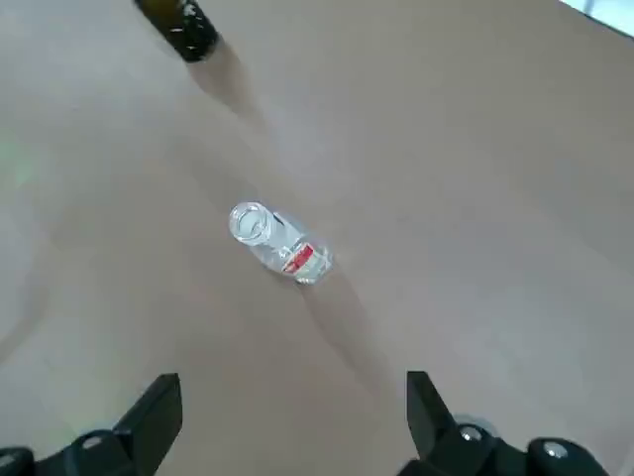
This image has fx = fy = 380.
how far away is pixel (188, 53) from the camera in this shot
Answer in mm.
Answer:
704
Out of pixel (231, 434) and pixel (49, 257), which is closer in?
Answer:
pixel (231, 434)
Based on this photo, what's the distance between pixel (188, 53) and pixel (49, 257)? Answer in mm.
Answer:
458
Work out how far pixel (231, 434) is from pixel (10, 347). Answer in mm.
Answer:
461
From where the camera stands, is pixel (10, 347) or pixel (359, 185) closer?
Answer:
pixel (359, 185)
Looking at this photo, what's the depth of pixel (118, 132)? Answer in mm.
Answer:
737
